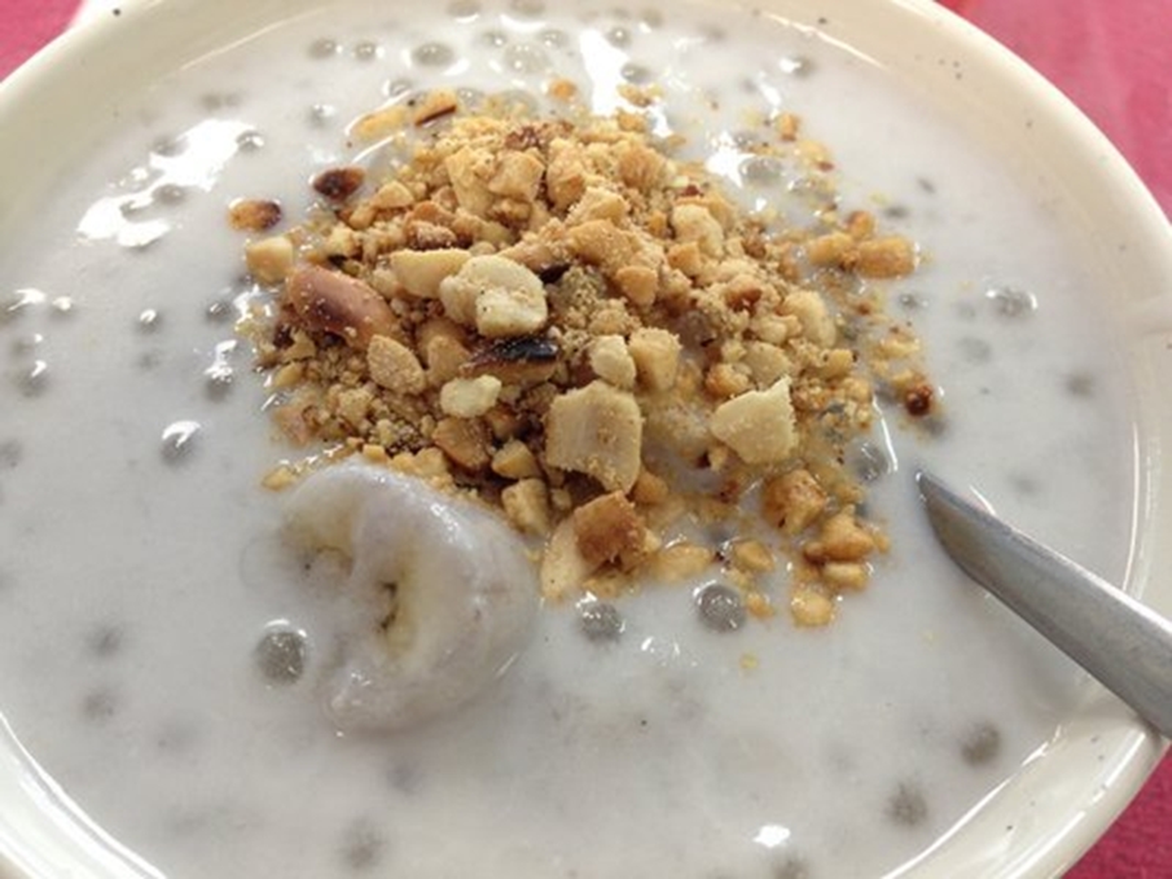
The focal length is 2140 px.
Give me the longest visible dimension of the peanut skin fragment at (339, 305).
About 1.3 cm.
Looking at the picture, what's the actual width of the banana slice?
About 2.4 cm.
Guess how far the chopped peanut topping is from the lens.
About 21.0 cm.
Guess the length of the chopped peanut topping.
About 7.3 cm.
